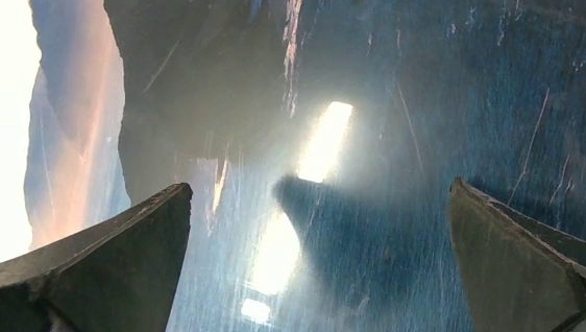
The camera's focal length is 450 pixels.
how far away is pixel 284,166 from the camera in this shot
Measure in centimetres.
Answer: Around 18.1 cm
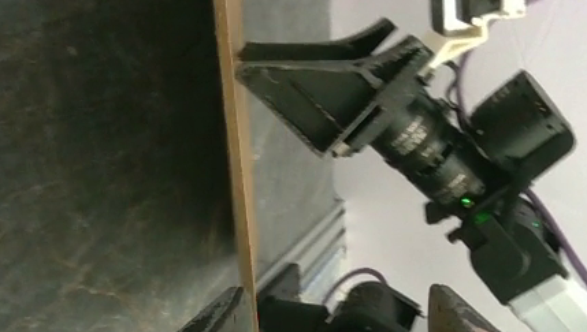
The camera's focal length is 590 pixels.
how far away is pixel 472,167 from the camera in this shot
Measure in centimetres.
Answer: Around 45.3 cm
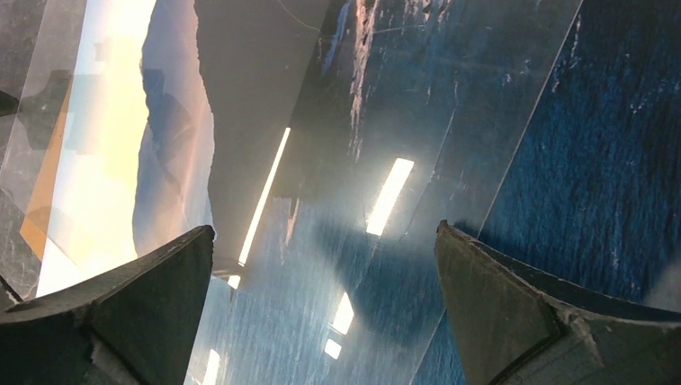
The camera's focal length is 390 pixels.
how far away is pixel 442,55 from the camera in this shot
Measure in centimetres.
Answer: Around 16.0 cm
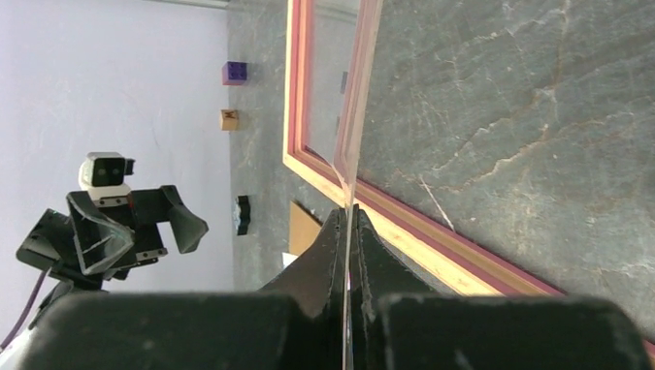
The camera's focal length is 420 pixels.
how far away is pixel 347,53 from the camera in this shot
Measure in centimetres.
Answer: Around 36.4 cm
